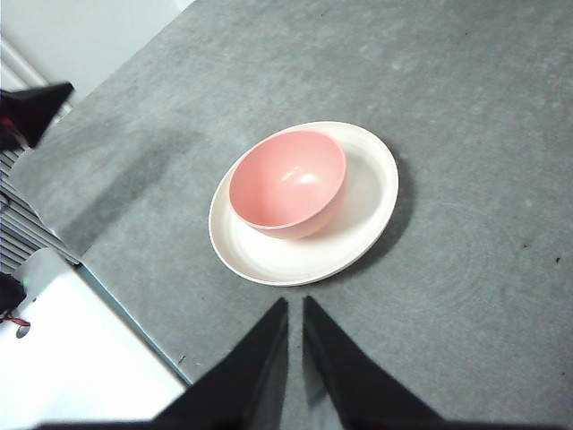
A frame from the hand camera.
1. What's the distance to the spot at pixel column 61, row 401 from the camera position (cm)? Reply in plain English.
The distance between the lens and the spot at pixel column 61, row 401 is 39.4 centimetres.
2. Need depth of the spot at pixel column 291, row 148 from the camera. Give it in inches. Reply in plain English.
Relative to the camera, the spot at pixel column 291, row 148 sits at a depth of 16.6 inches.
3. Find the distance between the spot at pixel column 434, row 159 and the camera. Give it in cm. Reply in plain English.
The camera sees the spot at pixel column 434, row 159 at a depth of 40.5 centimetres.
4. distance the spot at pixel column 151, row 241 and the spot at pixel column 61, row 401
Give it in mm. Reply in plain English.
From the spot at pixel column 151, row 241 to the spot at pixel column 61, row 401 it is 183 millimetres.
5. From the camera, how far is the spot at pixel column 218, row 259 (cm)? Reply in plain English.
The spot at pixel column 218, row 259 sits 43.2 centimetres from the camera.
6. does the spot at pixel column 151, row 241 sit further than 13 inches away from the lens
Yes
